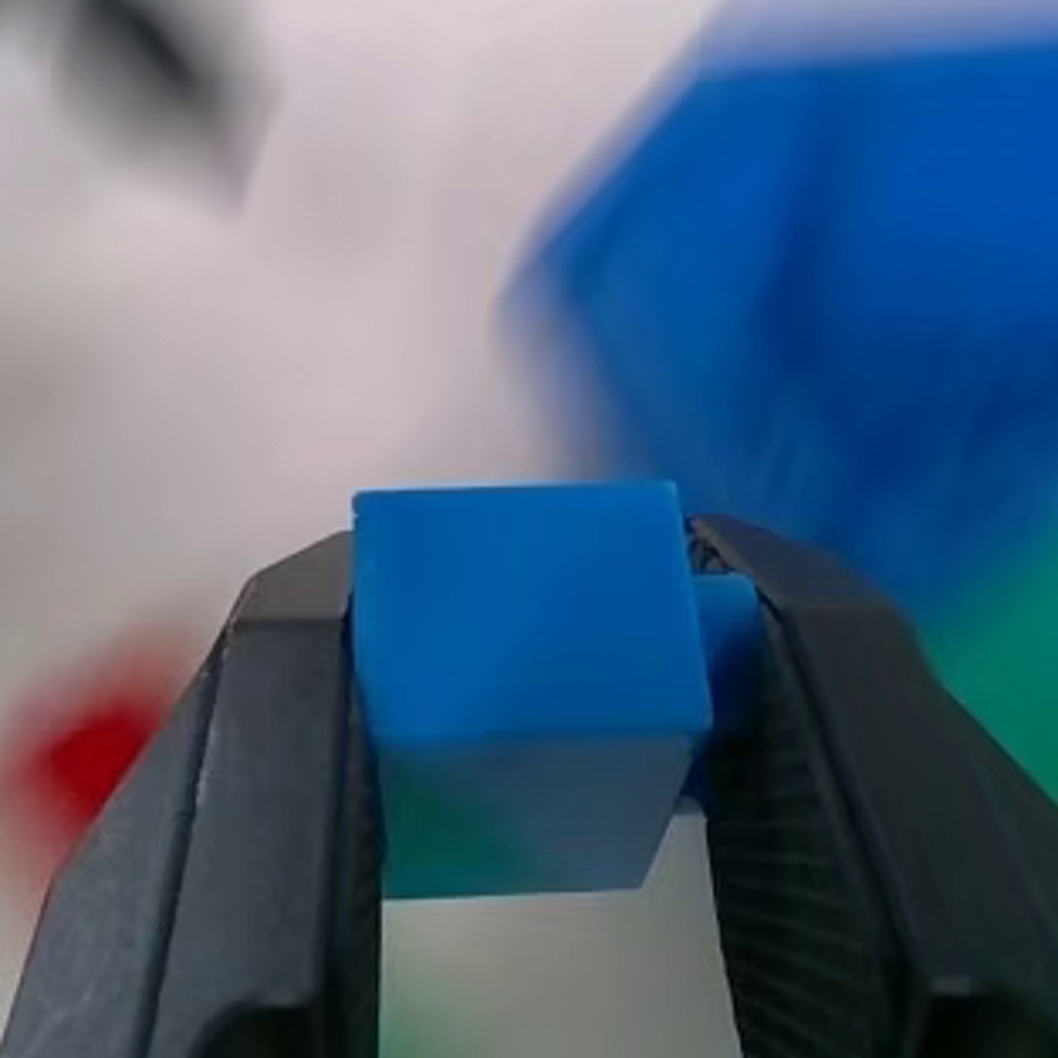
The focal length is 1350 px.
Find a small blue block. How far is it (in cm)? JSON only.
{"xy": [532, 674], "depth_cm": 7.5}
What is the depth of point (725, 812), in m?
0.09
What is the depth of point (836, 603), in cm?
7.8
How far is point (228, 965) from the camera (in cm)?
5.9
